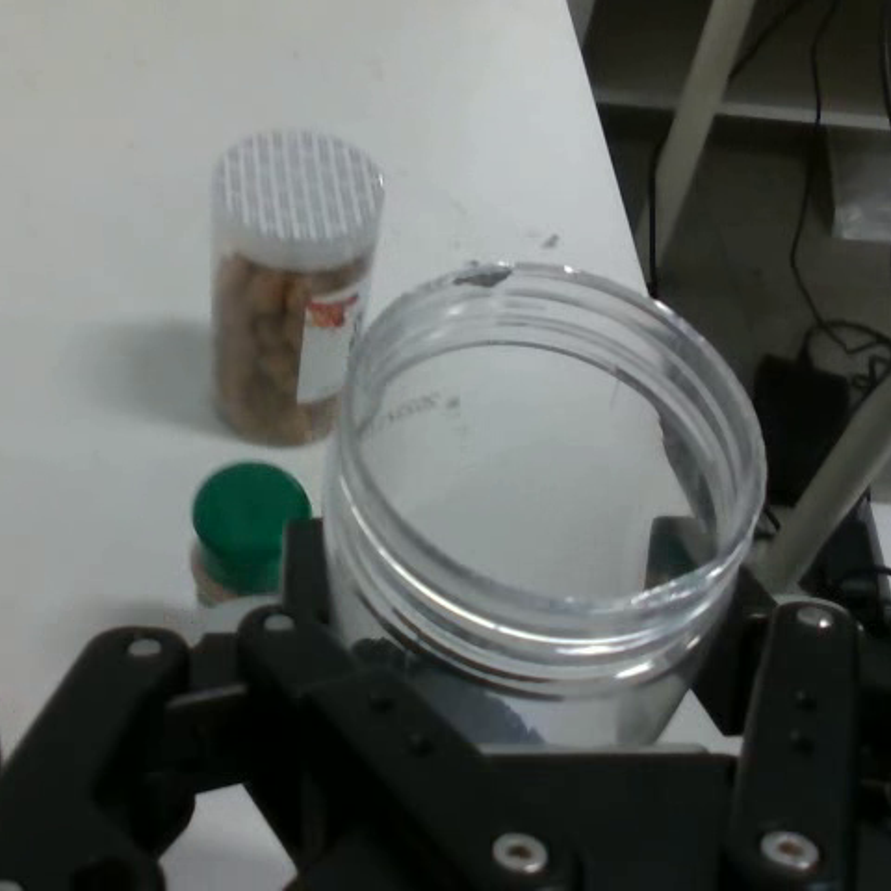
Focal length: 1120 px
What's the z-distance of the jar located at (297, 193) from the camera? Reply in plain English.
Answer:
Along the camera's viewing axis, the jar located at (297, 193) is 16.1 in out.
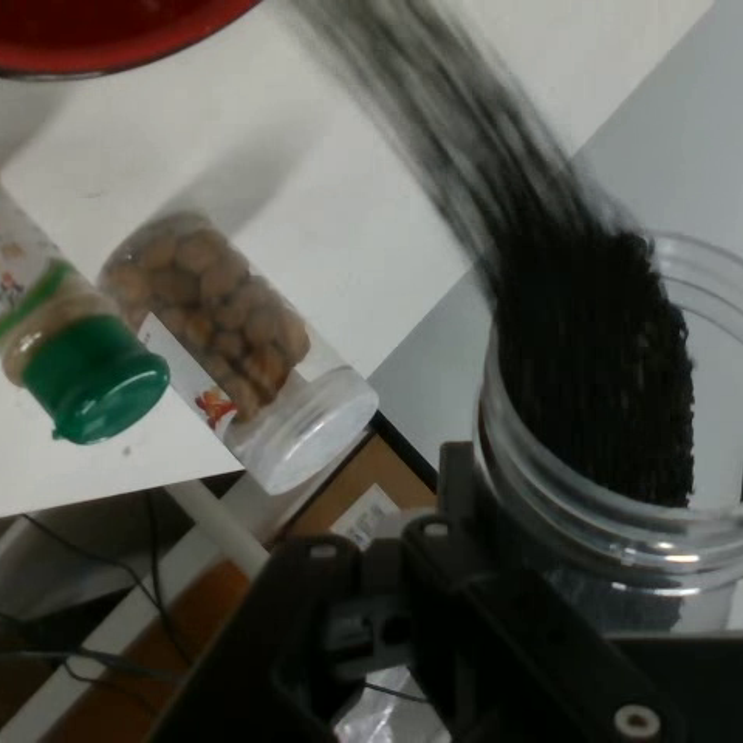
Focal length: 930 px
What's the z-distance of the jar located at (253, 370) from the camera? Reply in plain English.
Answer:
Along the camera's viewing axis, the jar located at (253, 370) is 15.7 in out.
